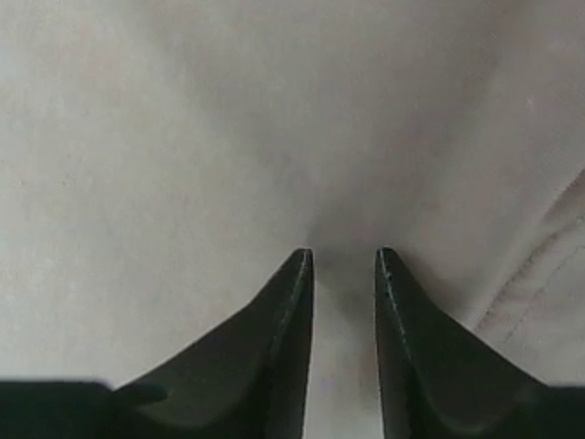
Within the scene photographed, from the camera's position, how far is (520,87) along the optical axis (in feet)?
0.423

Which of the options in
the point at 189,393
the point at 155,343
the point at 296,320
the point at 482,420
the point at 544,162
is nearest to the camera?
the point at 482,420

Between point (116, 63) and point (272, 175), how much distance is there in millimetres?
41

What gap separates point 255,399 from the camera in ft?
0.249

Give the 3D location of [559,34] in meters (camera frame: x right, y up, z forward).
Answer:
(0.048, 0.034, 0.121)

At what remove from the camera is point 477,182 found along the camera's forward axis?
0.463ft

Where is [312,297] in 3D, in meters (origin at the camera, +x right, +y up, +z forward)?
(0.004, -0.014, 0.128)

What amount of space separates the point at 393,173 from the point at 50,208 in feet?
0.283

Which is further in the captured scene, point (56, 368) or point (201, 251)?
point (56, 368)

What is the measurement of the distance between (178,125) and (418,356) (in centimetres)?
8.6

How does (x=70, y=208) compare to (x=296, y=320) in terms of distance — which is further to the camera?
(x=70, y=208)

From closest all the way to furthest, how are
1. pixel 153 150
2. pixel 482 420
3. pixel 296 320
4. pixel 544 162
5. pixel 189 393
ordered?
pixel 482 420, pixel 189 393, pixel 296 320, pixel 544 162, pixel 153 150

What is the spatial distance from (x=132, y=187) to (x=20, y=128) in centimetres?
2.9

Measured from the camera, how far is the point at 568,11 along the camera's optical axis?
119 mm

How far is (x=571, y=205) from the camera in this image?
137 millimetres

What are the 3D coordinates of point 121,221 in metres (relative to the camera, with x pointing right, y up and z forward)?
(-0.041, 0.000, 0.172)

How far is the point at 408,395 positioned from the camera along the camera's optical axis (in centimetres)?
7.4

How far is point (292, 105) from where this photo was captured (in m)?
0.142

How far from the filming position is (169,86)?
14.9 cm

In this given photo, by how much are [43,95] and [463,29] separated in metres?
0.094

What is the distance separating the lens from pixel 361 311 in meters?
0.166

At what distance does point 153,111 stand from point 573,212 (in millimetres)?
91

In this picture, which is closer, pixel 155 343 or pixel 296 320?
pixel 296 320
